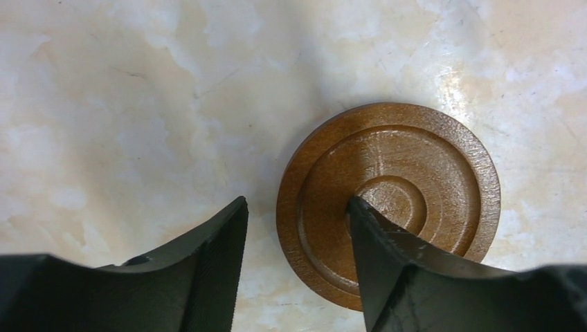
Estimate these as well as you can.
In this picture, how far from the camera is the spot at pixel (128, 154)?
Answer: About 14.8 centimetres.
The spot at pixel (95, 122) vs the spot at pixel (430, 270): how much deeper into the scene is the first?
Answer: By about 8.3 centimetres.
What's the depth of the spot at pixel (34, 135) in this frame?
Answer: Its depth is about 14.5 centimetres.
Tell me the distance between the camera and the spot at pixel (302, 203).
Answer: 14.9 centimetres, roughly.
